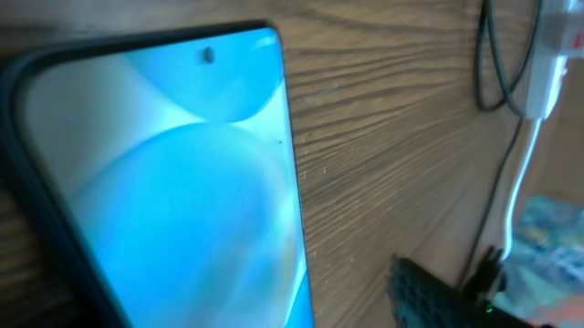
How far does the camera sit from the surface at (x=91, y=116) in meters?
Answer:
The camera is 0.061 metres from the surface at (x=91, y=116).
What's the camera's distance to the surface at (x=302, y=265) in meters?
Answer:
0.137 metres.
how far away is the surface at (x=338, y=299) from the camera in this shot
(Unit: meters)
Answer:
I'd say 0.176 metres.
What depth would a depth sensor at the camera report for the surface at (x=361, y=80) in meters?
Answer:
The camera is 0.137 metres from the surface at (x=361, y=80).
